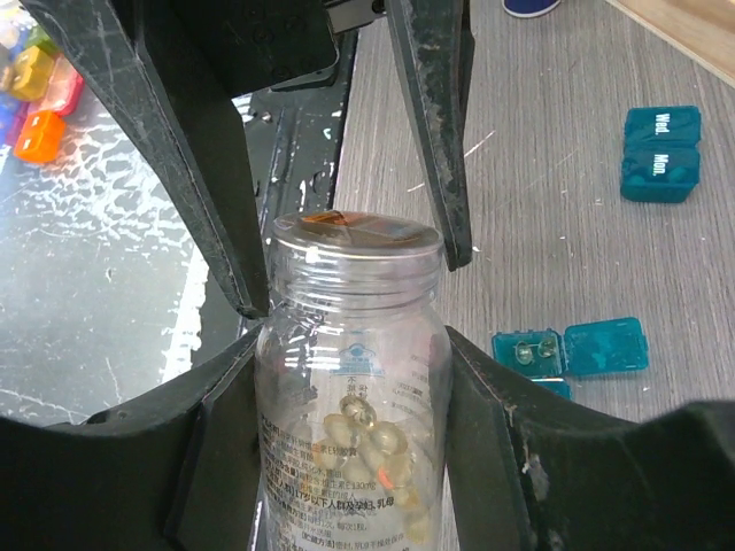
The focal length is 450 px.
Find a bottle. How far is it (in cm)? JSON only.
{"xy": [353, 367], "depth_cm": 9.6}
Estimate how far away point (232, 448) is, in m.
0.097
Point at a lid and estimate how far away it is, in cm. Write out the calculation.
Location: (613, 344)
Edges: (602, 322), (609, 373)
Apparent size = sqrt((609 - 602)^2 + (373 - 322)^2) = 51 px
Physical size ≈ 2.8 cm
Depth = focal length * physical size / apparent size = 450 * 2.8 / 51 = 24.7 cm
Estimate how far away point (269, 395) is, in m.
0.104
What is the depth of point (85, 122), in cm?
52.9
